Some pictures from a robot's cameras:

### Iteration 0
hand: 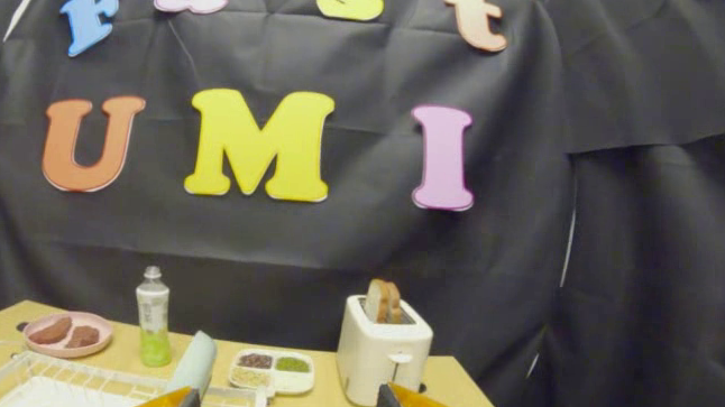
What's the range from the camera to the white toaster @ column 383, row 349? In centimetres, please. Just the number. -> 51
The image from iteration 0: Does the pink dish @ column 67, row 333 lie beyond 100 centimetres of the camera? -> No.
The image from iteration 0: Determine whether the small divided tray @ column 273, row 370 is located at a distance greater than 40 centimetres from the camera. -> Yes.

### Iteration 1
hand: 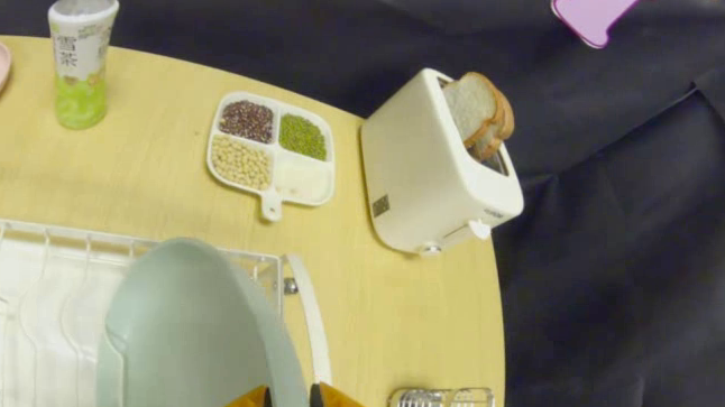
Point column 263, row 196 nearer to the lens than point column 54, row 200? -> No.

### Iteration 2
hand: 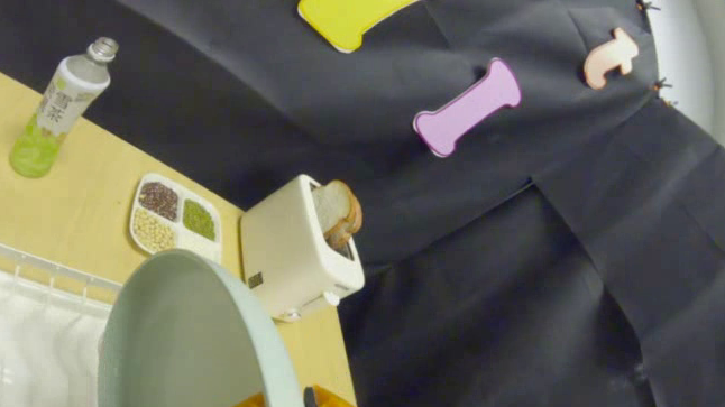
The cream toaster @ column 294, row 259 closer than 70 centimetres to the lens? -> Yes.
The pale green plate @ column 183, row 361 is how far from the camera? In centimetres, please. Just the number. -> 17
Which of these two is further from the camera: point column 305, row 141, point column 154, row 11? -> point column 305, row 141
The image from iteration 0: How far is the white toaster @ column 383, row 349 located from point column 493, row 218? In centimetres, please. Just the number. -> 56

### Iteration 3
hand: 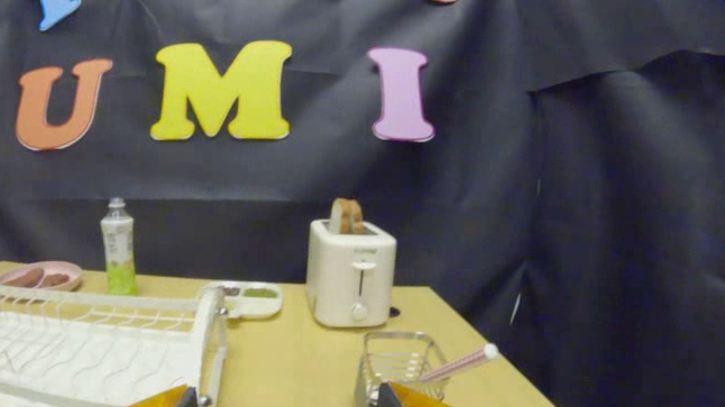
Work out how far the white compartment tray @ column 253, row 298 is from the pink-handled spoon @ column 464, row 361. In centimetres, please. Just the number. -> 46

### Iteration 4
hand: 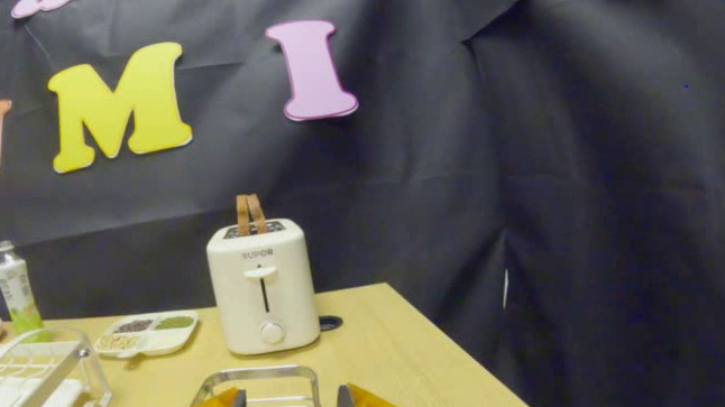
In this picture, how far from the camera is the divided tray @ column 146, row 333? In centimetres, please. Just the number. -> 43
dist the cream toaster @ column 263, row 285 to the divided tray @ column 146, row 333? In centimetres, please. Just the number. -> 24
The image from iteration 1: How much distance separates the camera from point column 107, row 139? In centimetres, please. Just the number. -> 32
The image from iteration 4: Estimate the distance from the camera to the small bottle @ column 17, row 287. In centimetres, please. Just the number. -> 35
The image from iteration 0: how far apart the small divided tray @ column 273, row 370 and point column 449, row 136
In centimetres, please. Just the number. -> 75
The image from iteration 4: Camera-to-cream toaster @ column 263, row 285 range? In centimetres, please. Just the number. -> 39
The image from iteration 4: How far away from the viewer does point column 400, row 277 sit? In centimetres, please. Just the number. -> 79
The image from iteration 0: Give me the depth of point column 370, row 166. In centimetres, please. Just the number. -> 88
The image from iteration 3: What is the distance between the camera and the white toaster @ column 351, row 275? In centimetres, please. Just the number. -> 54
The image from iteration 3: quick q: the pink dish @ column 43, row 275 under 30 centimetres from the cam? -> No.
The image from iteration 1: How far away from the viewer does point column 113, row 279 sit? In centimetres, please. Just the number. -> 26
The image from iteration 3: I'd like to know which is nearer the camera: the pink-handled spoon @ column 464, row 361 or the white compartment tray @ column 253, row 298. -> pink-handled spoon
